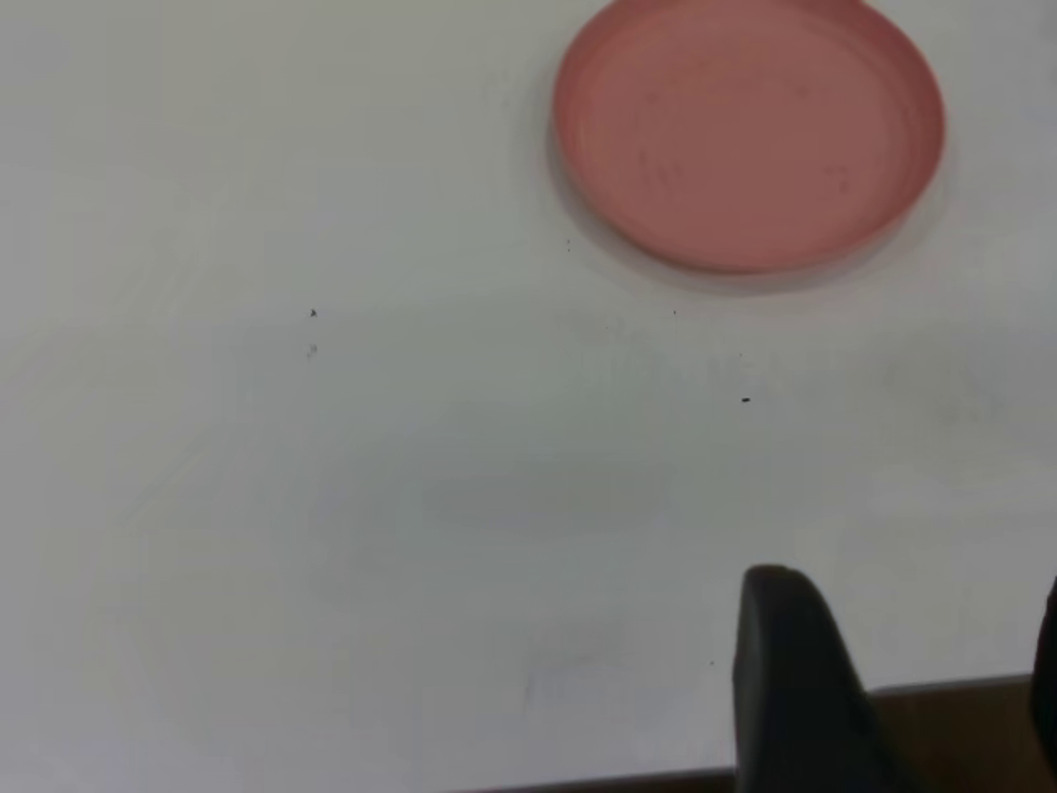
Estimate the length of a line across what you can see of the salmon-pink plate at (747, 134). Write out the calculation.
Real size ≈ 19.8 cm
Edge pixels: (555, 137), (945, 137)
Size in the image = 945 - 555 = 390 px
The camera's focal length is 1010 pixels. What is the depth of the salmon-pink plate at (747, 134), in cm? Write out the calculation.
Depth = focal length * real size / size in the image = 1010 * 19.8 / 390 = 51.3 cm
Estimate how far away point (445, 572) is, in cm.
43.9
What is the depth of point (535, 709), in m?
0.413
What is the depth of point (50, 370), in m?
0.486
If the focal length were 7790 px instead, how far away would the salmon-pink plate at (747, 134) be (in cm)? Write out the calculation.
Depth = focal length * real size / size in the image = 7790 * 19.8 / 390 = 395.5 cm
